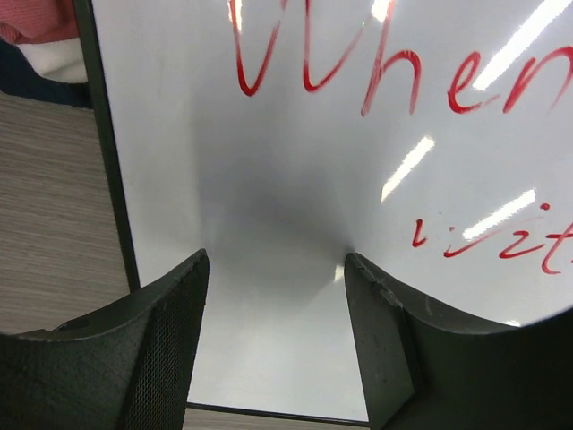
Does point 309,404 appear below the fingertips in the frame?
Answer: yes
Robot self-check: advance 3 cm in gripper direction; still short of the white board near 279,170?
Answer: no
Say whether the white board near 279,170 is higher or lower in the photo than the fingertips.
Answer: higher
